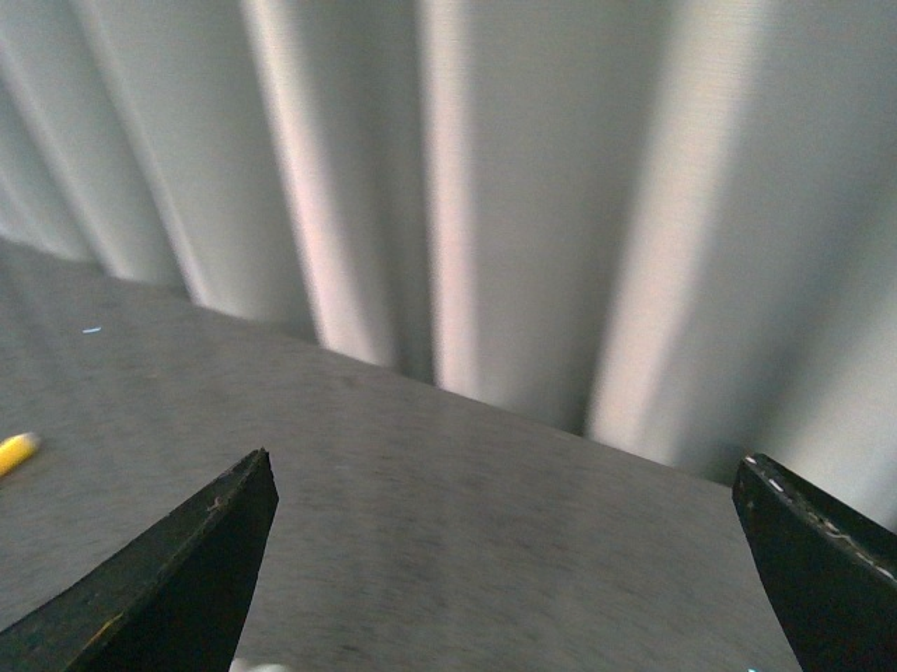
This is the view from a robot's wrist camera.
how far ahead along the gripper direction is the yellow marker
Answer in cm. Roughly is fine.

23

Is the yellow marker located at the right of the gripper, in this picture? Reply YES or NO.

NO

